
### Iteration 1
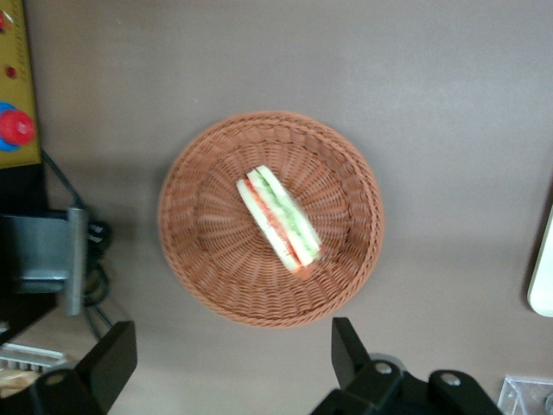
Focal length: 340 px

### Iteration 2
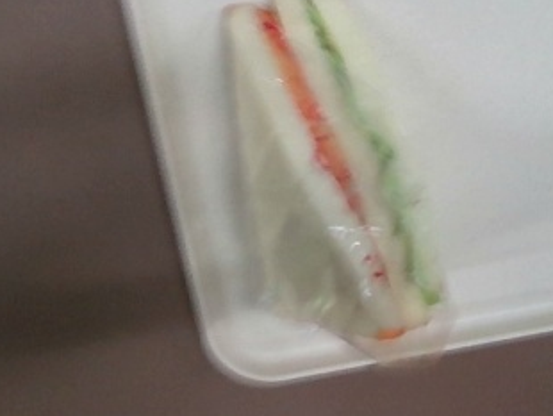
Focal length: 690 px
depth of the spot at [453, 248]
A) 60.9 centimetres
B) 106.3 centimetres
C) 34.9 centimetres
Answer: C
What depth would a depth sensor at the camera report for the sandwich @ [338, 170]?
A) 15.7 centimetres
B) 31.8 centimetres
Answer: B
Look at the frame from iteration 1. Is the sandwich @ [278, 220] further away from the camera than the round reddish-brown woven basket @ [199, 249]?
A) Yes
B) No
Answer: B
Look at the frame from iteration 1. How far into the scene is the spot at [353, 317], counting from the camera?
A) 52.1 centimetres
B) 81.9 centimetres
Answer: A
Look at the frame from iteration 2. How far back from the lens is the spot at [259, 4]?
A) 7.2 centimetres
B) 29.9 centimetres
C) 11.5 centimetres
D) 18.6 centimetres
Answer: B
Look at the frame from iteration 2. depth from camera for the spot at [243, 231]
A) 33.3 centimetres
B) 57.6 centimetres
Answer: A
